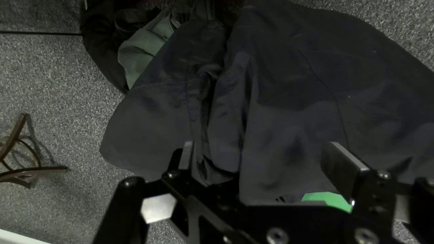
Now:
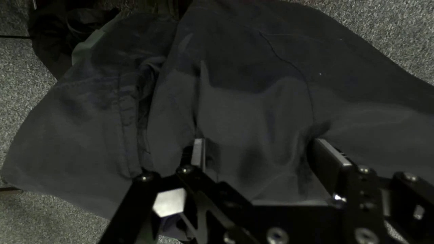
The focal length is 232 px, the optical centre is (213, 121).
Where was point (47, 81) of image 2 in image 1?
[93, 73]
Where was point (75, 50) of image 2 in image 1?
[121, 47]
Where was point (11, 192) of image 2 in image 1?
[57, 171]
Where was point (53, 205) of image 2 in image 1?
[91, 185]
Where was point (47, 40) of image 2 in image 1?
[96, 37]
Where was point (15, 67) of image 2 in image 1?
[66, 60]
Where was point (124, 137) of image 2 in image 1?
[192, 130]
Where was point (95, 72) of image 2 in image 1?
[167, 77]
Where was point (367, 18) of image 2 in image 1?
[407, 18]
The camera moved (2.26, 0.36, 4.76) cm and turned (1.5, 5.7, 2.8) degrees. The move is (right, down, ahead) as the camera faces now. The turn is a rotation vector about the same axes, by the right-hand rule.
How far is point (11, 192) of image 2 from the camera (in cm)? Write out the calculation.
In image 1: (57, 171)
Lens distortion: small
Without the rotation = (57, 171) rotated by (-1.5, -5.7, -2.8) degrees = (23, 190)
Disparity in x = 23 - 11 = 12 px
Pixels from centre = 23 - 213 = -190 px
Depth = (focal length · move right - pixels from centre · move ahead) / disparity = (232 · 2.26 - (-190) · 4.76) / 12 = (524.32 - (-904.4)) / 12 = 1428.72 / 12 = 119.1 cm
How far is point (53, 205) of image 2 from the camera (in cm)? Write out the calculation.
In image 1: (91, 185)
Lens distortion: small
Without the rotation = (91, 185) rotated by (-1.5, -5.7, -2.8) degrees = (62, 203)
Disparity in x = 62 - 53 = 9 px, too small to triangulate
Depth by eye ≈ 124.3 cm
